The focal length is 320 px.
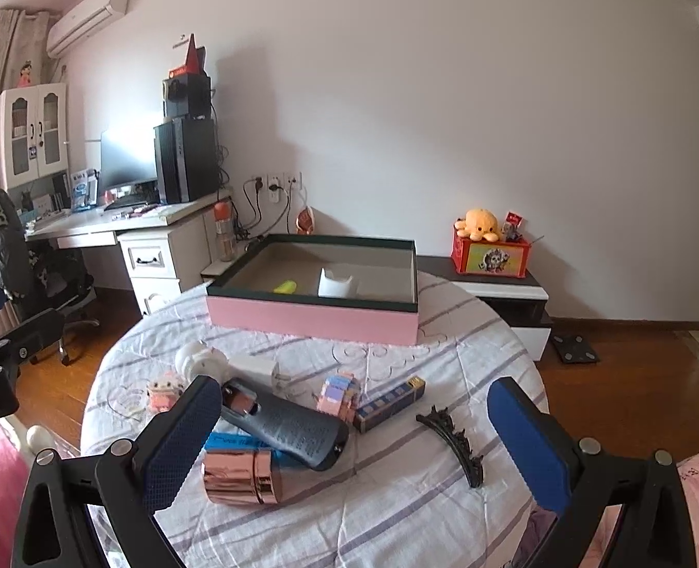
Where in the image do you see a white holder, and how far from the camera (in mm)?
[335,283], 418 mm

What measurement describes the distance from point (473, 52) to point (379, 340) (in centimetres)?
140.8

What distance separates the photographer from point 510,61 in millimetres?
1057

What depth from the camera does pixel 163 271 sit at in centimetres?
110.6

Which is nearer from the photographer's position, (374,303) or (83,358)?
(374,303)

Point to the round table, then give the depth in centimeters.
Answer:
(384, 504), 19.4 centimeters

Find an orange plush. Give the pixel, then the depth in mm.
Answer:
[479,225], 1225 mm

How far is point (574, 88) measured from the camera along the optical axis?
1.035m

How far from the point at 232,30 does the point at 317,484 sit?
1.781 m

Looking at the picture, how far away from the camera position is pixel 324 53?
3.824 feet

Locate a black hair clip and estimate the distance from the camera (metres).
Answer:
[454, 437], 0.240 metres

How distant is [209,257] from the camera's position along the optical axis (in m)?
1.332

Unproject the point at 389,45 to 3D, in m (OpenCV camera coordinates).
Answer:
(0.175, -1.061, 1.119)

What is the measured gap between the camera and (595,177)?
1199mm

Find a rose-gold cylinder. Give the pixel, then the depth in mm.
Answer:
(242,476), 181 mm

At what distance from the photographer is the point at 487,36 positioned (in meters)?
1.023

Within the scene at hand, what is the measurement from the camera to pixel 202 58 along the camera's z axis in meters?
1.078

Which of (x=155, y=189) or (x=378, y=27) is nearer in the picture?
(x=378, y=27)

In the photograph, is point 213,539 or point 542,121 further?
point 542,121

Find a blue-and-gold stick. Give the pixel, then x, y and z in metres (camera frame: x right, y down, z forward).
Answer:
[391, 398], at (0.039, 0.105, 0.279)

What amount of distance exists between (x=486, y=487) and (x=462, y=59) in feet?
5.010

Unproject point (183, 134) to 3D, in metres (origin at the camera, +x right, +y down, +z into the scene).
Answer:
(-0.679, -0.614, 1.073)

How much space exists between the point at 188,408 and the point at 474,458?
226mm
